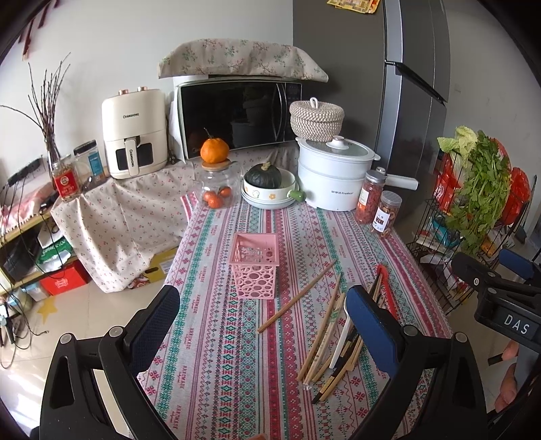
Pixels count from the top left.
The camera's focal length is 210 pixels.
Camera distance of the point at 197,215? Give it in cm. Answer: 57.9 cm.
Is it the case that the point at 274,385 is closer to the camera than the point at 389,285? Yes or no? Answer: Yes.
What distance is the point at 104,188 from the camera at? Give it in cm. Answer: 53.5 cm.
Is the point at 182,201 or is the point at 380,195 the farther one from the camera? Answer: The point at 182,201.
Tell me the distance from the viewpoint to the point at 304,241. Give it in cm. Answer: 50.3 cm.
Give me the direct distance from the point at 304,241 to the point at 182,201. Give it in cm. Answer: 45.9 cm.
